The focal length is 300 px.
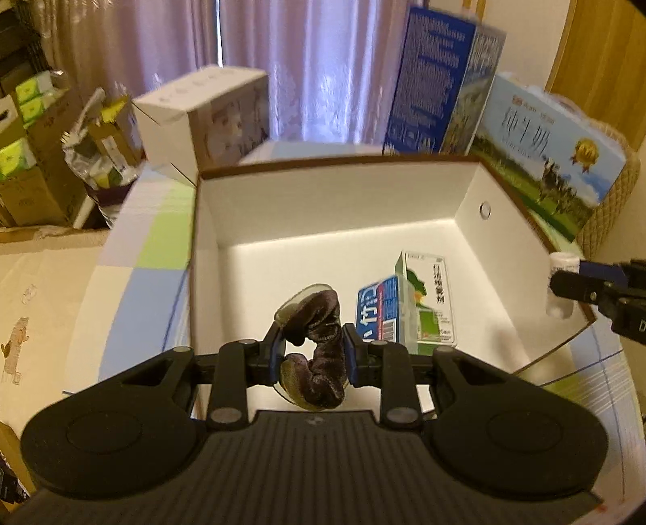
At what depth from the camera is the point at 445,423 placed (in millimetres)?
55

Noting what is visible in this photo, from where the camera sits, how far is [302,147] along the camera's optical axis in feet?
1.697

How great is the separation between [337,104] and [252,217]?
46.59 inches

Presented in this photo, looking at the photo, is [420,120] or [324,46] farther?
[324,46]

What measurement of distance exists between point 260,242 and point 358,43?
1.158 m

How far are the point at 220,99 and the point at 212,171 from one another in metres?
0.164

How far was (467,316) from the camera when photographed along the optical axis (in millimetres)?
327

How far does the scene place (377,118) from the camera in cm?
134.8

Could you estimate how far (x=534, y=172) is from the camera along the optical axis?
42.7 cm

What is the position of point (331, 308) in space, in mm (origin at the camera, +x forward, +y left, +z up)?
(138, -7, -23)

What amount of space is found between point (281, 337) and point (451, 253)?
0.330m

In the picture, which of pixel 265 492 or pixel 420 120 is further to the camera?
pixel 420 120

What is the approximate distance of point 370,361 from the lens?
102mm

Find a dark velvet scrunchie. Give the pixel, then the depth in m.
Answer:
[321, 355], 0.134 m

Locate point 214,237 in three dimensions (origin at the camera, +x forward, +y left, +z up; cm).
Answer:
(33.6, 11.8, 2.3)

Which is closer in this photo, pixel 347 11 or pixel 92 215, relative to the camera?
pixel 92 215

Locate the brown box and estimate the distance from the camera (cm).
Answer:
[323, 194], 33.2 cm

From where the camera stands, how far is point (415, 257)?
337 millimetres

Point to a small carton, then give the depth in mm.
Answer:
[408,311], 267 mm

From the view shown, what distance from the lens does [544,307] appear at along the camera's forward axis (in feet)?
0.875
